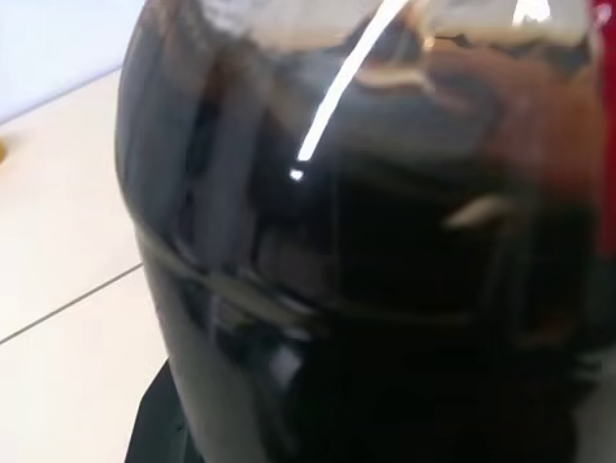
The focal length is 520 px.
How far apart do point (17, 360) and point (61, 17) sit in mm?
468

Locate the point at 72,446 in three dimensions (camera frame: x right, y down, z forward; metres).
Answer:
(-0.095, 0.087, 0.199)

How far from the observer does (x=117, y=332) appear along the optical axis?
0.24m

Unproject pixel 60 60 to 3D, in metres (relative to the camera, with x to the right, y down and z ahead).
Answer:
(-0.292, -0.203, 0.585)

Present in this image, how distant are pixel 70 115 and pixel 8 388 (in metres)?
0.36

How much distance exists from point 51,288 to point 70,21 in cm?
41.8

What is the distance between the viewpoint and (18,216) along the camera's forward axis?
374 millimetres

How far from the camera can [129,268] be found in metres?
0.28

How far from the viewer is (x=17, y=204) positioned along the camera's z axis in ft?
1.28

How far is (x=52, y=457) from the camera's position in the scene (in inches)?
7.77

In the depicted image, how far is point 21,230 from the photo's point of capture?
35.4 centimetres

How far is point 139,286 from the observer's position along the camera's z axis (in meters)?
0.27

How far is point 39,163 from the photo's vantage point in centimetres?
43.9

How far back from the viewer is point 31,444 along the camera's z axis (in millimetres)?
205

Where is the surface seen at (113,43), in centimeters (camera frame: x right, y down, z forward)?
(-23.4, -22.7, 60.3)
